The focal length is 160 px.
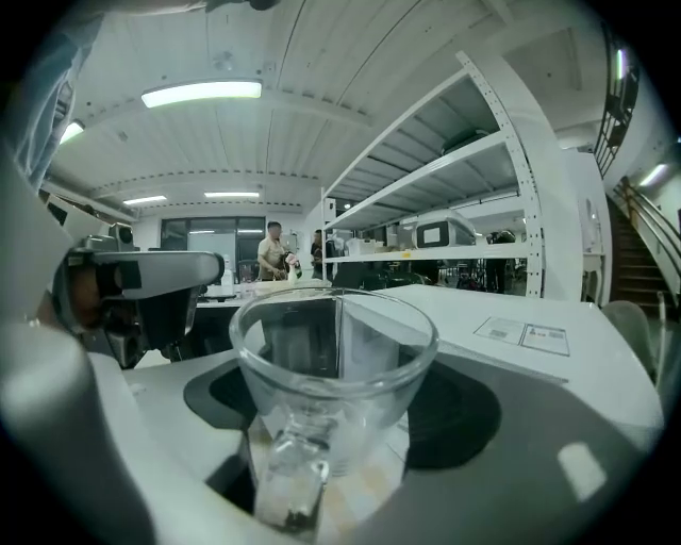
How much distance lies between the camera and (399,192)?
0.98 meters

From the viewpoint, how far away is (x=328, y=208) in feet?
17.06

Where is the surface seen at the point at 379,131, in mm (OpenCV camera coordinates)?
(537, -1802, 1689)

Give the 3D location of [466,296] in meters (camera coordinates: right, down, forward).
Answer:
(0.262, 0.057, 0.275)

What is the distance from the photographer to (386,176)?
4.858 ft

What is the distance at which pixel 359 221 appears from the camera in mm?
1745

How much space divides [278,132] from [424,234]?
242.9 centimetres

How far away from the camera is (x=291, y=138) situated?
2.01m

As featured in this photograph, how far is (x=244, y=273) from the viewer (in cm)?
456.8

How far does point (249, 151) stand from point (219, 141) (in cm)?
53.0

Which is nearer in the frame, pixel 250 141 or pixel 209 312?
pixel 209 312

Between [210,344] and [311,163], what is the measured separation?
130.11 inches

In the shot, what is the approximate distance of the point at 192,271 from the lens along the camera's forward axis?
9.2 centimetres

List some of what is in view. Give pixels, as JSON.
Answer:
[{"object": "cup", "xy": [335, 362]}]

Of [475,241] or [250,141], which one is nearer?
[475,241]

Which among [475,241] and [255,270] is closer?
[475,241]

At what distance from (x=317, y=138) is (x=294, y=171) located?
1.08m

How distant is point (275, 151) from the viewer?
2260 millimetres
